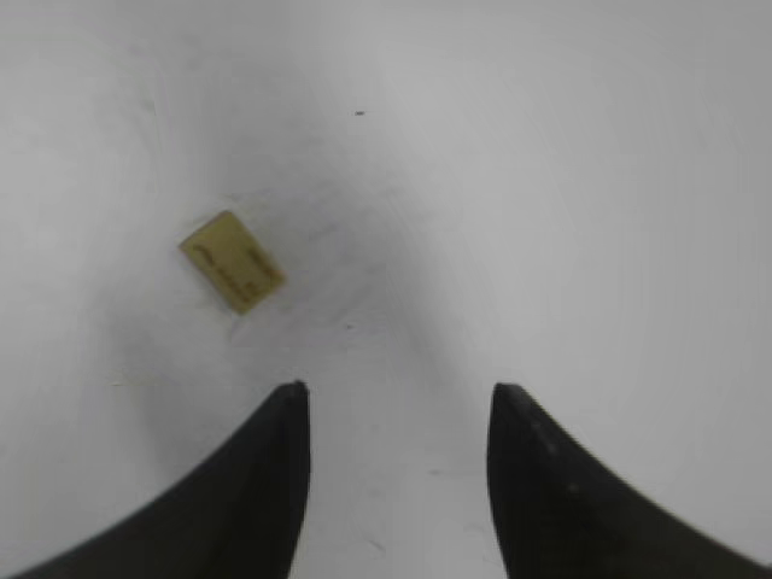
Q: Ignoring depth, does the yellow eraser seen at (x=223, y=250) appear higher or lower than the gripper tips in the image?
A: The yellow eraser seen at (x=223, y=250) is higher in the image.
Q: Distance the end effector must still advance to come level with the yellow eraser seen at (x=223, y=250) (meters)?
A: The approach depth from the fingertips to the yellow eraser seen at (x=223, y=250) is about 0.102 m.
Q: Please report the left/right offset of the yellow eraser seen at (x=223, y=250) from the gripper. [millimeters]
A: The lateral move that lines the hand up with the yellow eraser seen at (x=223, y=250) is 62 mm to the left.
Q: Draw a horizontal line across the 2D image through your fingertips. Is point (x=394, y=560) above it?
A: No.
